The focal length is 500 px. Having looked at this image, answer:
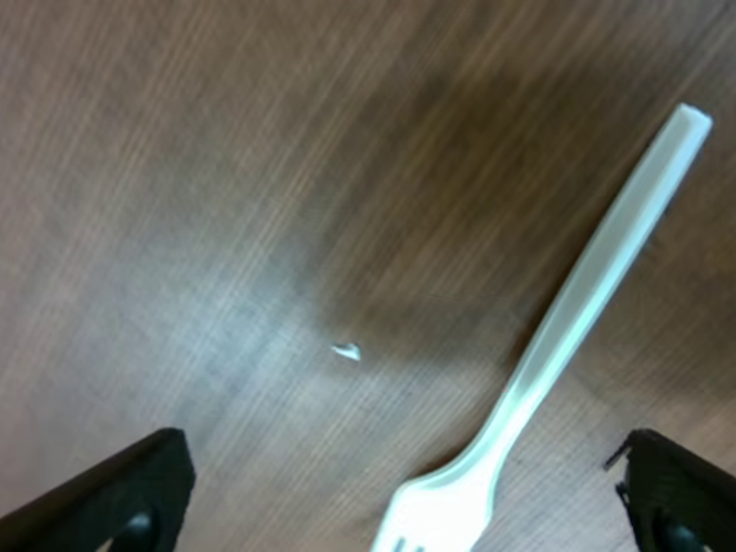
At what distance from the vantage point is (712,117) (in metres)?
0.11

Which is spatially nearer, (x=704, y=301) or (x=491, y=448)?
(x=704, y=301)

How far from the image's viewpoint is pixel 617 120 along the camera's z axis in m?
0.12

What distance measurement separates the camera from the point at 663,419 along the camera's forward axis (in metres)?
0.13

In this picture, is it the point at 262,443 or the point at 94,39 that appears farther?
the point at 262,443

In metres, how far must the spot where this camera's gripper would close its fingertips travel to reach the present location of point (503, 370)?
0.05

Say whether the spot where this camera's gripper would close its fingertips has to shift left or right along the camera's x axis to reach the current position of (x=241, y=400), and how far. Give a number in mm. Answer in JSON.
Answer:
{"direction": "left", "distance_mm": 46}

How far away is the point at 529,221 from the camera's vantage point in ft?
0.41

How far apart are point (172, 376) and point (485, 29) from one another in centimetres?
13.3

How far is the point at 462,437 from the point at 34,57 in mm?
159

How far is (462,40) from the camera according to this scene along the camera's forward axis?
11.8cm

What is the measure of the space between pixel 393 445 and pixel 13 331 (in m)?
0.13

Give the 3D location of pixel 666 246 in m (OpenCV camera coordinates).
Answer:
(0.075, -0.008, 0.119)

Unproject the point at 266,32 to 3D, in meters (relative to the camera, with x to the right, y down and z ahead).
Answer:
(-0.025, -0.061, 0.127)

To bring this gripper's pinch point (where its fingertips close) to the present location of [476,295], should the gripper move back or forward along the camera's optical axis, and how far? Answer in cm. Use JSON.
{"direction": "forward", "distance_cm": 3.8}

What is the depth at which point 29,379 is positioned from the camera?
170 millimetres

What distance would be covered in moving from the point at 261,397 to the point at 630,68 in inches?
5.30

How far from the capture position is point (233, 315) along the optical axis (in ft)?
0.49

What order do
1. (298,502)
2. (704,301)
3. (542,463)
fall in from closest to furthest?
(704,301), (542,463), (298,502)

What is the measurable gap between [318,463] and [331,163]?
0.09m

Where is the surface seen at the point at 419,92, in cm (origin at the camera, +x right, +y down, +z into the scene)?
(1.3, -4.6, 12.3)

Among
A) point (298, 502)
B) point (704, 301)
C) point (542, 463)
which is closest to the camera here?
point (704, 301)

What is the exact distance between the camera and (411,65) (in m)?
0.12

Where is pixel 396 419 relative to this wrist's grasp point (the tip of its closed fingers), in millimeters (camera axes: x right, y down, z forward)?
(1, 8, 52)

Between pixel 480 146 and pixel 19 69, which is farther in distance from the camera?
pixel 19 69

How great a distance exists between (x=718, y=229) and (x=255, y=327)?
0.13m

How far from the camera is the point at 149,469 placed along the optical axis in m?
0.09
